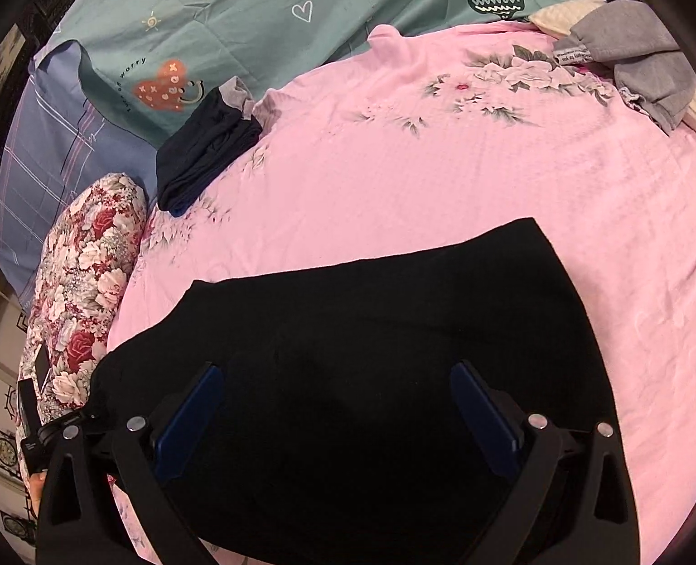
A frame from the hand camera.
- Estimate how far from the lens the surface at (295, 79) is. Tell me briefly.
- 0.440 m, roughly.
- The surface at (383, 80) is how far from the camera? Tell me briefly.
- Roughly 0.315 m.
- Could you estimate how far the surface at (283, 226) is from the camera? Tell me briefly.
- It's about 0.273 m away.
